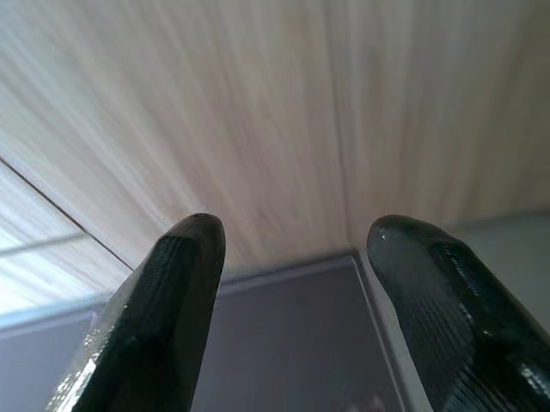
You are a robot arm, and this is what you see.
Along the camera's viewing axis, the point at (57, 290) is 91.3 centimetres out.
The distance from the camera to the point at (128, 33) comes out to 39.7 centimetres.
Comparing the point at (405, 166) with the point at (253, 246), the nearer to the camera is the point at (405, 166).
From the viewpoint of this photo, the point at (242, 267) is 88.1 centimetres away.
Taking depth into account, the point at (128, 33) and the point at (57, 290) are 79.1 centimetres apart.
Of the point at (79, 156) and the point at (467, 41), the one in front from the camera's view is the point at (467, 41).
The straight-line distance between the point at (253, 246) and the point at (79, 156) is 40.8 centimetres.
